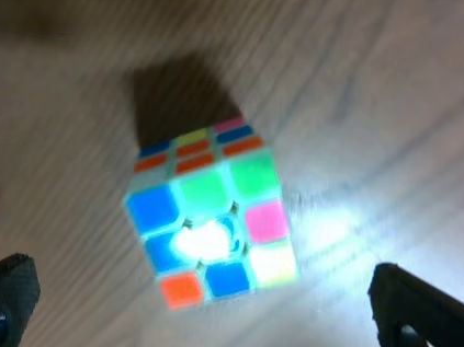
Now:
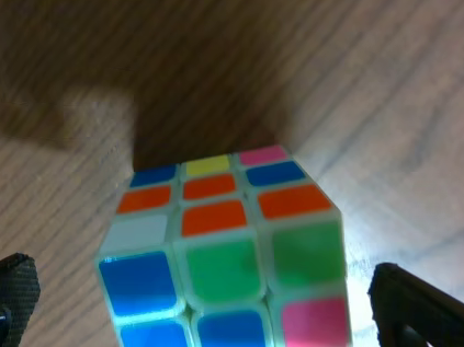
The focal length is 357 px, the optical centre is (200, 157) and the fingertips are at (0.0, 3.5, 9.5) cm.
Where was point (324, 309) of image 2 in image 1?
[270, 210]
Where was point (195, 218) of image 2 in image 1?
[184, 165]
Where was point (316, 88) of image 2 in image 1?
[262, 71]
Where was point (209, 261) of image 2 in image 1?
[194, 189]
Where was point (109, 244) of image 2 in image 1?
[132, 190]
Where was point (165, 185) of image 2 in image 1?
[163, 152]
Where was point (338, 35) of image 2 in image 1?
[271, 32]
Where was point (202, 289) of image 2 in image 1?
[193, 208]
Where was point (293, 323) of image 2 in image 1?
[252, 223]
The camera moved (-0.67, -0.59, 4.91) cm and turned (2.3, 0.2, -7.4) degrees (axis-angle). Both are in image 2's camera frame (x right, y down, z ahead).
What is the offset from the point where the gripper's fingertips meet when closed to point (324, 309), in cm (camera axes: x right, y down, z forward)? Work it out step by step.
Match in image 1: (270, 210)
Lens distortion: small
Corrected for the turn = (270, 210) rotated by (-2.3, -0.2, 7.4) degrees = (261, 233)
Disparity in y = 233 − 309 = -76 px
Pixels from centre = 233 − 157 = 76 px
Depth = (focal length × move down − pixels from centre × move ahead) / disparity = (357 × (-0.59) − 76 × 4.91) / (-76) = (-210.63 − 373.16) / (-76) = -583.79 / (-76) = 7.7 cm
Right of the camera = (x − centre x) × depth / focal length = (324 − 200) × 7.7 / 357 = 2.7 cm
Down from the camera = (y − centre y) × depth / focal length = (309 − 157) × 7.7 / 357 = 3.3 cm
Offset = (right, down, depth) − fingertips = (2.7, 3.3, 7.7) − (0.0, 3.5, 9.5) = (2.7, -0.2, -1.8) cm
Between the fingers? maybe
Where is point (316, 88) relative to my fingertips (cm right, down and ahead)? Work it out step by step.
Match in image 1: (262, 71)
Lens distortion: small
Corrected for the turn = (262, 71) rotated by (-2.3, -0.2, 7.4) degrees = (270, 95)
Disparity in x = 270 − 316 = -46 px
Pixels from centre = 270 − 200 = 70 px
Depth = (focal length × move right − pixels from centre × move ahead) / disparity = (357 × (-0.67) − 70 × 4.91) / (-46) = (-239.19 − 343.7) / (-46) = -582.89 / (-46) = 12.7 cm
Right of the camera = (x − centre x) × depth / focal length = (316 − 200) × 12.7 / 357 = 4.1 cm
Down from the camera = (y − centre y) × depth / focal length = (88 − 157) × 12.7 / 357 = -2.5 cm
Offset = (right, down, depth) − fingertips = (4.1, -2.5, 12.7) − (0.0, 3.5, 9.5) = (4.1, -6.0, 3.2) cm
Between the fingers? no
